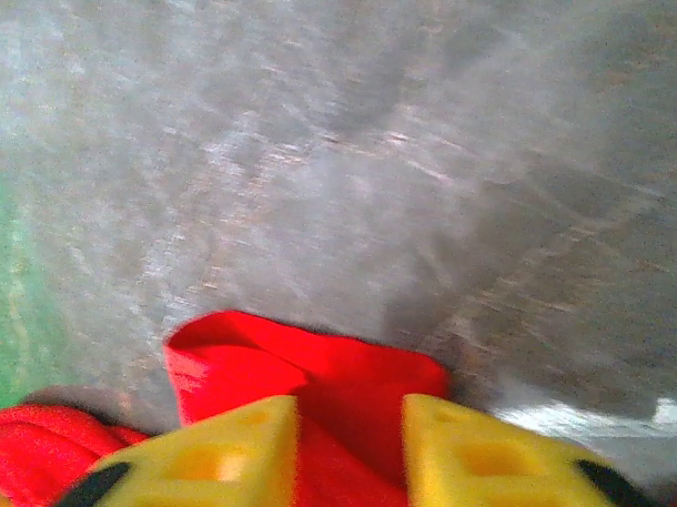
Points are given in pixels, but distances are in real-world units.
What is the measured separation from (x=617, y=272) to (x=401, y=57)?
2.27 inches

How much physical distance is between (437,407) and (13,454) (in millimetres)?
310

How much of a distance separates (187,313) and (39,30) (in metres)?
0.113

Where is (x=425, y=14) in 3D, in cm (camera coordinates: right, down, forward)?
(1.6, -4.5, 8.1)

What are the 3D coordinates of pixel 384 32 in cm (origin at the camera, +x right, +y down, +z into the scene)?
(0.9, -4.4, 8.6)

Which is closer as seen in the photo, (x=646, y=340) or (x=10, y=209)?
(x=646, y=340)

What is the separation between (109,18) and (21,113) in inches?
3.23

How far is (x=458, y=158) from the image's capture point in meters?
0.086

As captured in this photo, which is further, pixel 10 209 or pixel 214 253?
pixel 10 209

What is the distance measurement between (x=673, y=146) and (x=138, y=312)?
18.4cm

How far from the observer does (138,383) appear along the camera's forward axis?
206 mm

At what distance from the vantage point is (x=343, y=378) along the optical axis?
109mm

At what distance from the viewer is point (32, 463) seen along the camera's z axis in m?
0.265

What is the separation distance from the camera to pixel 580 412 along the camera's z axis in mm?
89

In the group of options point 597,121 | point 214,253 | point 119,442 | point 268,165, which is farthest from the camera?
point 119,442

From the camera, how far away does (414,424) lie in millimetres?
80

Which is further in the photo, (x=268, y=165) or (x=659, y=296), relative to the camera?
(x=268, y=165)

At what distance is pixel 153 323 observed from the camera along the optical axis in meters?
0.178

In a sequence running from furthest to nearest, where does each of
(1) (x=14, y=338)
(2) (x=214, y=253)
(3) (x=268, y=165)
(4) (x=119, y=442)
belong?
(1) (x=14, y=338) → (4) (x=119, y=442) → (2) (x=214, y=253) → (3) (x=268, y=165)

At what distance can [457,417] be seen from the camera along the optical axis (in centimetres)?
7.9

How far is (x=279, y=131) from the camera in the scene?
0.359 ft

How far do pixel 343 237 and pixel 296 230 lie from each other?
0.015 meters

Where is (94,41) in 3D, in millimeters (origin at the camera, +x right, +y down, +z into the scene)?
(-78, -68, 139)
